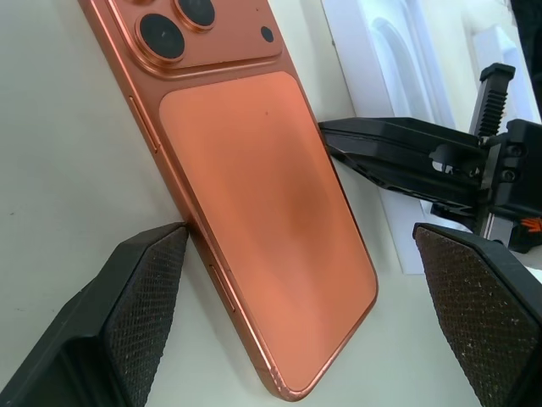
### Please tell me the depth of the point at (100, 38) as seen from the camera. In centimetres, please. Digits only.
9.0

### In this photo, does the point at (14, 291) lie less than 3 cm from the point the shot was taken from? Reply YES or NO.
NO

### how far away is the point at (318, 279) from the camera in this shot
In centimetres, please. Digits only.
12.2

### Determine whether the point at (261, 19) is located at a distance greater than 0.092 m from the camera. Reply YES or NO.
YES

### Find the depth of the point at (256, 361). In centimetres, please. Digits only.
10.4

